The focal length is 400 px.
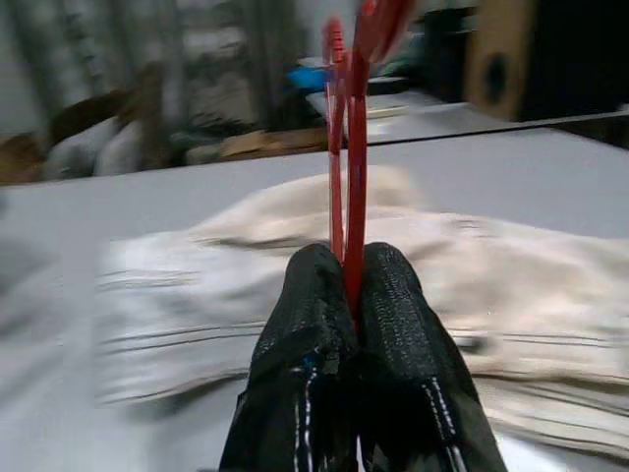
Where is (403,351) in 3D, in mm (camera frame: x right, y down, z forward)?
(13, 18, 60)

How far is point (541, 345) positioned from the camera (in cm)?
24.9

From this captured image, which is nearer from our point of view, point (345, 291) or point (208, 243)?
point (345, 291)

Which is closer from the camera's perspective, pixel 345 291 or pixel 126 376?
pixel 345 291

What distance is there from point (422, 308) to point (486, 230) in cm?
32.0

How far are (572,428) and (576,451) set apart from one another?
0.037 feet

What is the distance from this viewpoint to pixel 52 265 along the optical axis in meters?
0.444

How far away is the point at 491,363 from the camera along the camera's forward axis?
239 millimetres

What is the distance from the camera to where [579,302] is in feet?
0.920

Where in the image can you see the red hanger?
[350,166]

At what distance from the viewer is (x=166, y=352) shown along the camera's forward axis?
0.739 ft

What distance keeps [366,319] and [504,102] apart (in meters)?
0.901

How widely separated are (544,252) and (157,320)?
0.963 feet

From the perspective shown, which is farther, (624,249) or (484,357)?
(624,249)

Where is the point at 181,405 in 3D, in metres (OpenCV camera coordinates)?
(-0.087, 0.112, 0.254)

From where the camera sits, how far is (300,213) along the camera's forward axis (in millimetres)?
421

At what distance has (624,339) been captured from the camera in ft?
0.782

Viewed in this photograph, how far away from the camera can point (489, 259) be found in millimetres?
304
